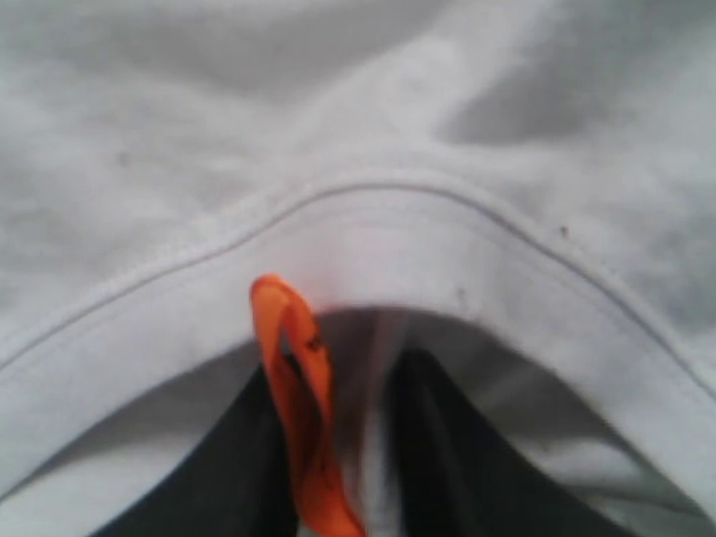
Check whether the distance from the camera to point (x=627, y=368) exceeds 2 in. Answer yes or no. -> yes
In this picture, how far from the camera is the orange tag located at (x=300, y=406), in inches? -> 4.1
More than 8.1 in between the camera and point (x=130, y=328)? Answer yes or no. -> no
Would you say point (x=83, y=192) sits under 7 in away from the camera? Answer yes or no. -> yes
